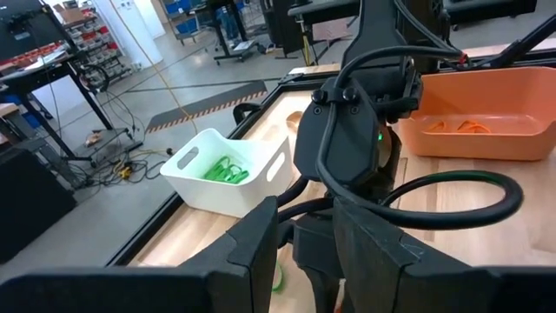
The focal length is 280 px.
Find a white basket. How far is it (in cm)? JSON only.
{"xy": [265, 173], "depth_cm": 39.9}
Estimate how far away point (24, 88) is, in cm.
241.7
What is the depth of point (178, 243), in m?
0.434
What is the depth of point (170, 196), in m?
0.504
